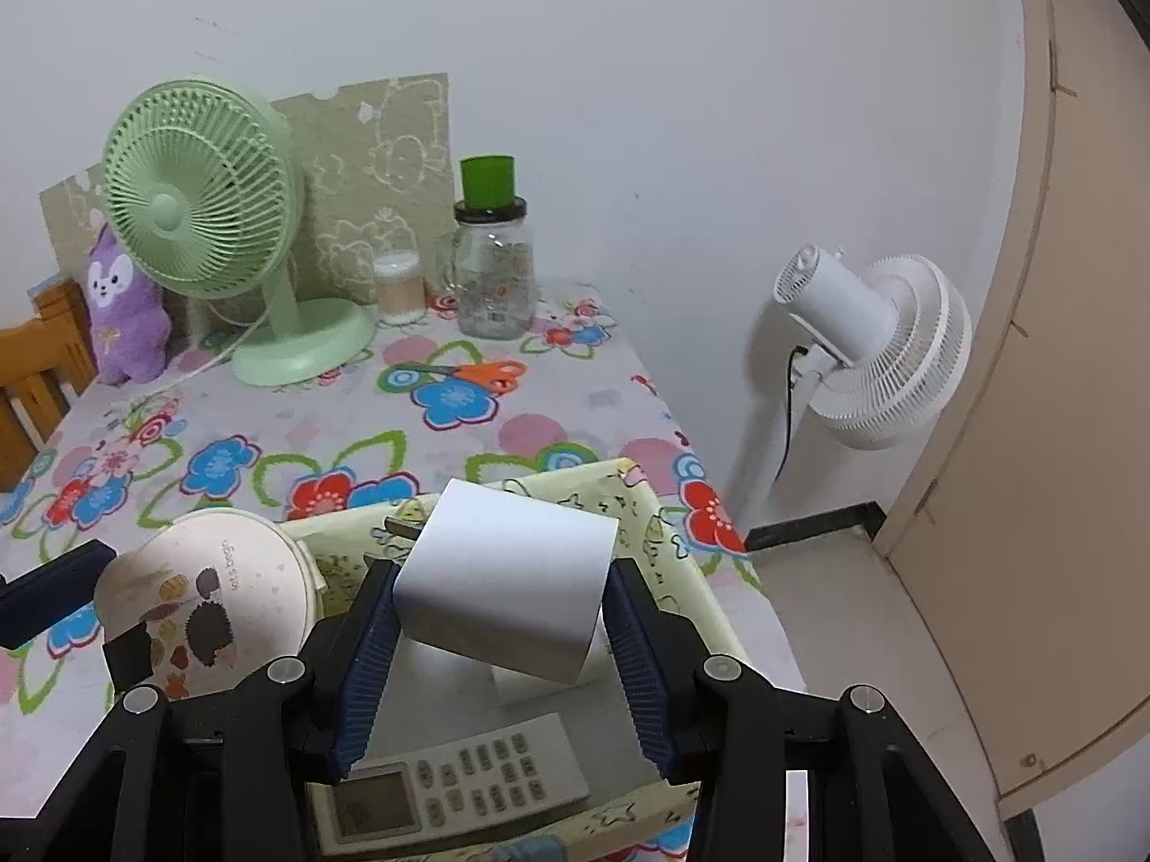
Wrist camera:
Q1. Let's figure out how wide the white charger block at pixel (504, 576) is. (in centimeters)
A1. It's about 4.4 centimeters across.

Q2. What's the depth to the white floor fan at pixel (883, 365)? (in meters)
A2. It's about 0.489 meters away.

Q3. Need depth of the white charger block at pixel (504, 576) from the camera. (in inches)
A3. Somewhere near 4.3 inches.

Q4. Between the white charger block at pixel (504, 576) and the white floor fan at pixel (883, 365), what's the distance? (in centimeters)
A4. They're about 61.6 centimeters apart.

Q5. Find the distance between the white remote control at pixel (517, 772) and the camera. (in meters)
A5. Maybe 0.184 meters.

